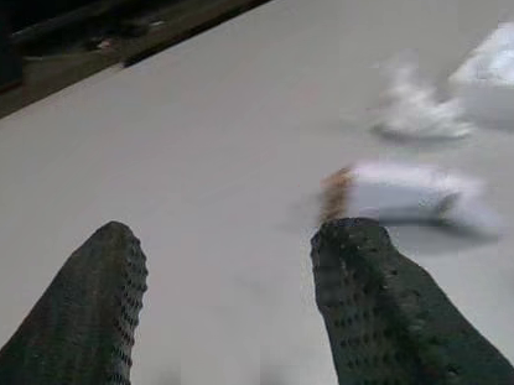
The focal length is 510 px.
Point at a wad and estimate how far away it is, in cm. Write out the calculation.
Pixel: (398, 192)
Opposite edges: (409, 224), (415, 165)
Size in the image = √((415 - 409)² + (224 - 165)²) = 59 px
Physical size ≈ 3.4 cm
Distance = focal length · physical size / size in the image = 510 · 3.4 / 59 = 29.4 cm
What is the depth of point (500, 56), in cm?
44.4
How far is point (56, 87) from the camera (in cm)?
100.8
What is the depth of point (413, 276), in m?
0.074
